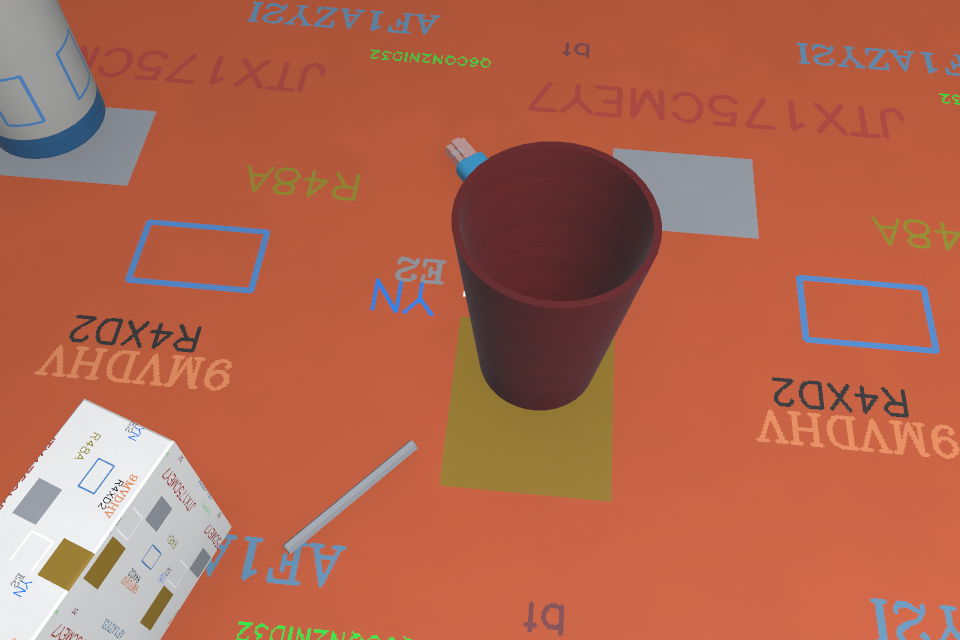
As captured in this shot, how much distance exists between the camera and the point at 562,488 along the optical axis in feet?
1.299

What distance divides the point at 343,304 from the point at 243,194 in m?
0.091

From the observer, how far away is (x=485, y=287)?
32.7 centimetres

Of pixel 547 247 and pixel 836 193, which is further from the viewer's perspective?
pixel 836 193

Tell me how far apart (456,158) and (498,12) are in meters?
0.132

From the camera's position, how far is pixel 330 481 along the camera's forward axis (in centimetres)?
39.6

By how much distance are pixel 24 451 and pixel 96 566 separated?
0.138 m

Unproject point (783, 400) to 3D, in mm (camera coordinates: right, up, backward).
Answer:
(142, -38, -420)

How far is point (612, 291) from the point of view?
1.059ft

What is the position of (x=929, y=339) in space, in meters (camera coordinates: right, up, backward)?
(0.220, -0.010, -0.439)

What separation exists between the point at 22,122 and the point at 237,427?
0.683 ft

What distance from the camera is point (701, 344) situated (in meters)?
0.436

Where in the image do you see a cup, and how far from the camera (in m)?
[551,252], 0.407 m

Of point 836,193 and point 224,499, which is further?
point 836,193

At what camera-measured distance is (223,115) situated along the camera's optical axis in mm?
511

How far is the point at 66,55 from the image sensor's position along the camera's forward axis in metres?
0.462

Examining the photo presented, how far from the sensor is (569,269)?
41.2 cm

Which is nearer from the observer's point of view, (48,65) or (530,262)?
(530,262)
